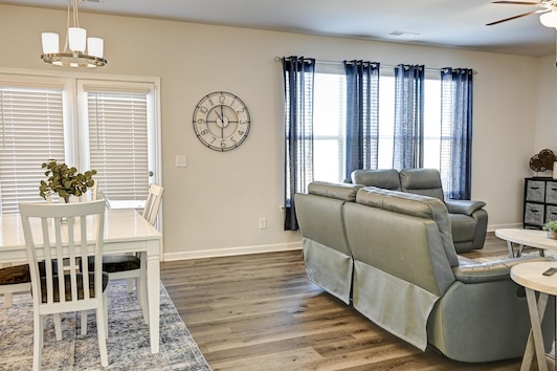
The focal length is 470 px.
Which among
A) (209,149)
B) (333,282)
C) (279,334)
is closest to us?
(279,334)

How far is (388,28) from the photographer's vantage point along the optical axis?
5624mm

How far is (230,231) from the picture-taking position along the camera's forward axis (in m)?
5.67

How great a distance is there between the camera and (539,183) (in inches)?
269

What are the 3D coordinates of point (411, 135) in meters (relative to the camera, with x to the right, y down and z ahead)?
(1.83, -0.68, 6.39)

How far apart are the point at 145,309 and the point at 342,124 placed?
3639mm

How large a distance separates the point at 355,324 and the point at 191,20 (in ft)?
12.1

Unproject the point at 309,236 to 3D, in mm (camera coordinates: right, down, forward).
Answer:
(282, 464, 4268)

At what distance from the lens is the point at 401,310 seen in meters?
2.99

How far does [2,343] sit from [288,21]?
4.08m

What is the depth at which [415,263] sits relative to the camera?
9.00 feet

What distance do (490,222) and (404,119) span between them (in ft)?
7.63

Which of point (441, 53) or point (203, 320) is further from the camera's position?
point (441, 53)

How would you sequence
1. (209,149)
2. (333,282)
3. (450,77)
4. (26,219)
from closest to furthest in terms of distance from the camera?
(26,219), (333,282), (209,149), (450,77)

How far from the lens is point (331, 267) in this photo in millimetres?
3898

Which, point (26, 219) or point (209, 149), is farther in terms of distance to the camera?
point (209, 149)

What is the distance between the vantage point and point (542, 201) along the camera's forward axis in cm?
678

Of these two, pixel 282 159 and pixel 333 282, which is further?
pixel 282 159

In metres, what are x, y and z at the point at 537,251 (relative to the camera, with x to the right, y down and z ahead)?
(3.17, 0.80, 5.66)

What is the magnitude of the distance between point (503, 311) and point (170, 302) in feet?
8.40

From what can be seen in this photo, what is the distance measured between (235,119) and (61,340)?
10.4ft

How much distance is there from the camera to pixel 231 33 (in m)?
5.52

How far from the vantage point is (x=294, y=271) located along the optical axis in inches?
193
